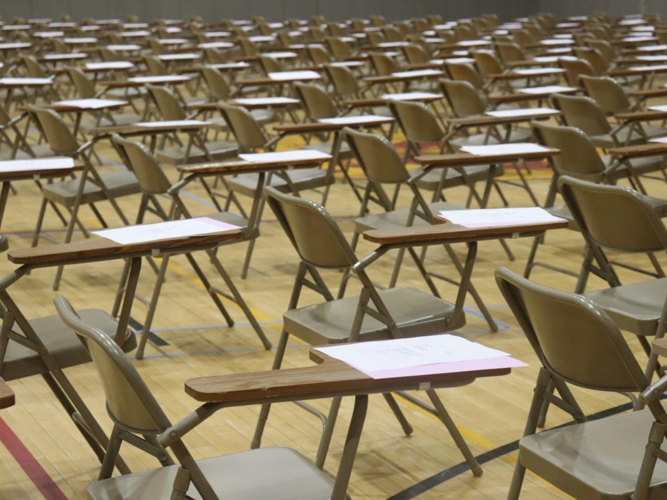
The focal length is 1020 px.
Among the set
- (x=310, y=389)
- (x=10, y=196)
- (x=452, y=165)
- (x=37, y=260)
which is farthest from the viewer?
(x=10, y=196)

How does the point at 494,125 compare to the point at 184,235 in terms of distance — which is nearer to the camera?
the point at 184,235

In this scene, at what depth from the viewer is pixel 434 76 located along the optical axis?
384 inches

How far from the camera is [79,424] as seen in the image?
3270 mm

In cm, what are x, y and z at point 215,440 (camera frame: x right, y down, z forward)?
(-45, 73, 385)

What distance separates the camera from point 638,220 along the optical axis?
3.74 metres

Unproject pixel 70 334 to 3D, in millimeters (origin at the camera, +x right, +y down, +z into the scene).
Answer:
(-919, 294, 3551)

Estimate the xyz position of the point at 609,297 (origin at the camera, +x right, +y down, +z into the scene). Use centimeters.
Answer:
(106, 18, 388)

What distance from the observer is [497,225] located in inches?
138

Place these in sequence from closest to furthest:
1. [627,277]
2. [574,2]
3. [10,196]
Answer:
[627,277]
[10,196]
[574,2]

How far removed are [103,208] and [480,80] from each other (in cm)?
381

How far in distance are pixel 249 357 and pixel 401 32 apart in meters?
11.9

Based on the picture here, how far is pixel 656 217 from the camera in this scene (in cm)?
363

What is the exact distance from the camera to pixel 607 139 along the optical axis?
7399mm

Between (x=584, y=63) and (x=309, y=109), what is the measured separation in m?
3.01

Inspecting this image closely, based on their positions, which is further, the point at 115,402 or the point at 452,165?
the point at 452,165

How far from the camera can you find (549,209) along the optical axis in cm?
552

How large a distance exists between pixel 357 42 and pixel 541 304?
1410cm

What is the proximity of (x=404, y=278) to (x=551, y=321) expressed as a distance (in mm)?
3439

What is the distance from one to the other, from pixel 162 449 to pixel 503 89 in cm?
937

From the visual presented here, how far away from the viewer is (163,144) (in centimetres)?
854

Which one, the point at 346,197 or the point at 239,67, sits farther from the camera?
the point at 239,67

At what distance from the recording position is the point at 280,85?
10.1 metres
